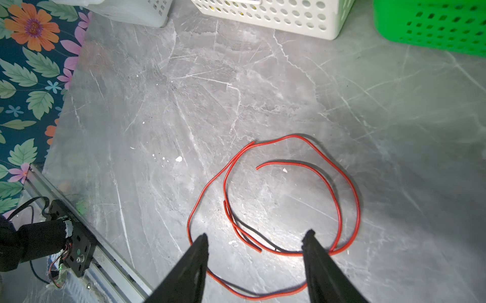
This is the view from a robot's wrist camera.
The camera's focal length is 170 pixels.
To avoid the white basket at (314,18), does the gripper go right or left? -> left
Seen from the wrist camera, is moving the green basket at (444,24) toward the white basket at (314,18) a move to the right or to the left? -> left
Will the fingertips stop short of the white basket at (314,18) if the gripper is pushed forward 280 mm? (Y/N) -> N
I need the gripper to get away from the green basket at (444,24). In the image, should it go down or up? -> down
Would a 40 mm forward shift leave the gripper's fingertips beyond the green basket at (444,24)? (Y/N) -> N
